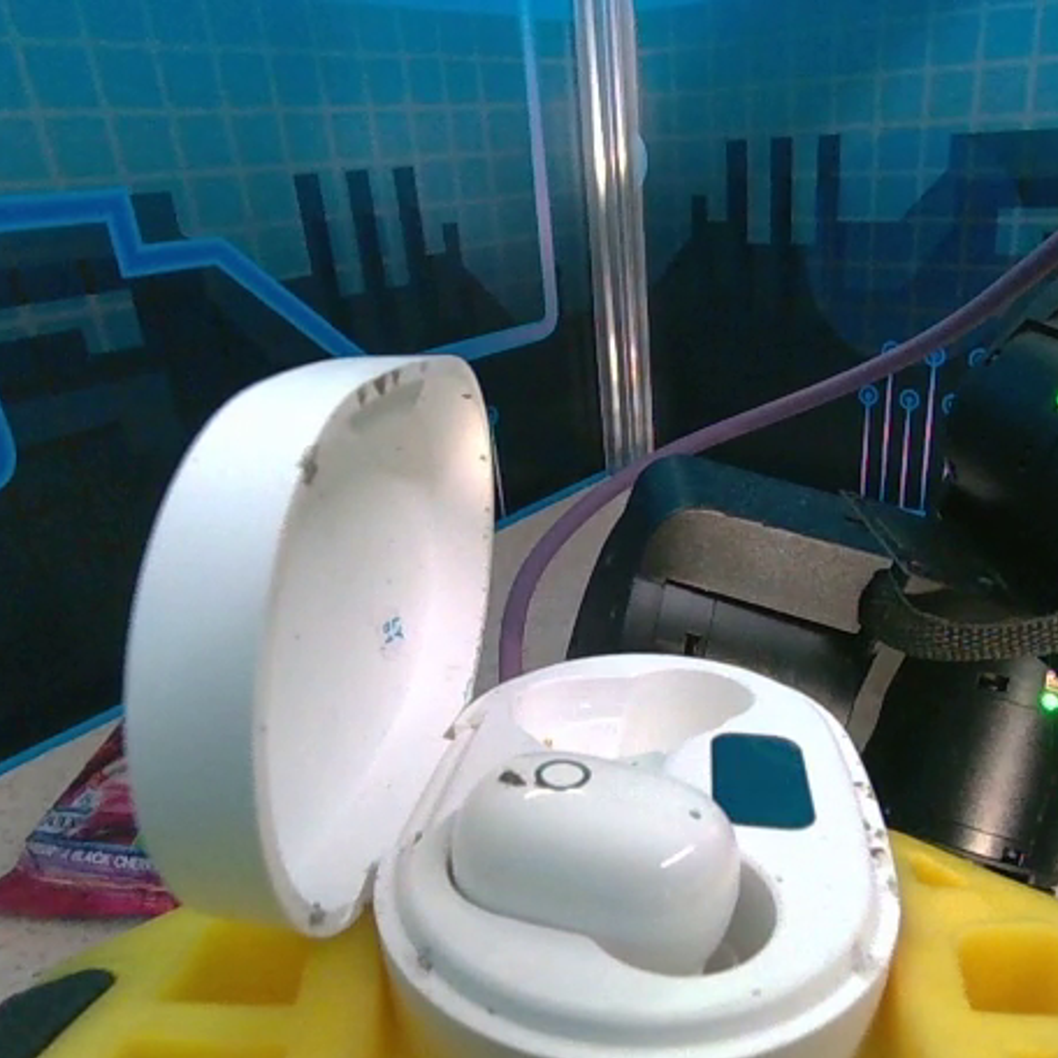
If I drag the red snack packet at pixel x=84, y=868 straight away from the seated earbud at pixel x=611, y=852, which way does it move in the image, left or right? left
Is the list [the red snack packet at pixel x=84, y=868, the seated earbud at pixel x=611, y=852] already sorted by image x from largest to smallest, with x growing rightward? no
